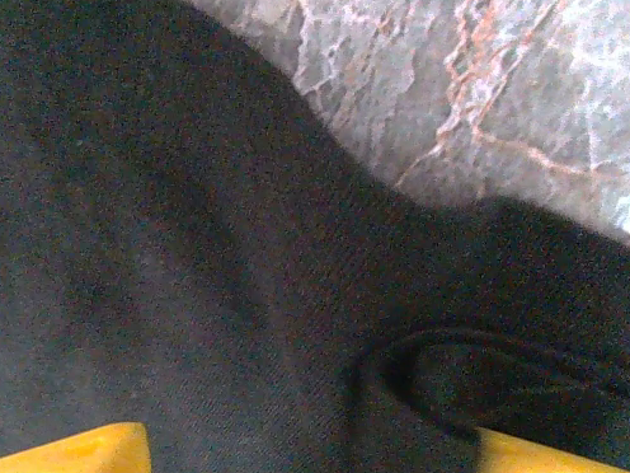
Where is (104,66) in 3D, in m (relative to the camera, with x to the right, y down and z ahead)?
(-0.033, -0.027, 0.077)

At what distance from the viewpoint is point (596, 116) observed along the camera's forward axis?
6.7 cm

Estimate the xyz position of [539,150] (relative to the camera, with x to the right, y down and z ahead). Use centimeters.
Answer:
(3.1, -1.2, 7.0)

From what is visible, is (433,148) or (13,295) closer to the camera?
(433,148)

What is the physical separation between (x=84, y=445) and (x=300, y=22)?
0.238 ft

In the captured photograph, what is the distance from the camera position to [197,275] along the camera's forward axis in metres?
0.091

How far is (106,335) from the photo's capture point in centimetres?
10.3

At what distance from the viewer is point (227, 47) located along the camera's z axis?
0.072 m

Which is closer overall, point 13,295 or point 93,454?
point 93,454

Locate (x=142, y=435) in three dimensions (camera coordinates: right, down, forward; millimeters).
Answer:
(-32, 37, 88)

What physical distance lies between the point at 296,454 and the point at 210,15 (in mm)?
88

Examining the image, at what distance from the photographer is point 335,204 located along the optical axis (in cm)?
8.0

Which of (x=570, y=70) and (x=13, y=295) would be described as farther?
(x=13, y=295)

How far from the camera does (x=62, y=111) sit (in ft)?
0.268

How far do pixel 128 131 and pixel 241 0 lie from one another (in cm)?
2.8

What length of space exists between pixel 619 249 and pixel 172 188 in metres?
0.070

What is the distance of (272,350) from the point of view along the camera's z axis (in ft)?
0.315

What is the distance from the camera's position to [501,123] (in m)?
0.070

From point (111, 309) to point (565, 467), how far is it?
0.085 m

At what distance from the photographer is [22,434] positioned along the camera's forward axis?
0.405 ft
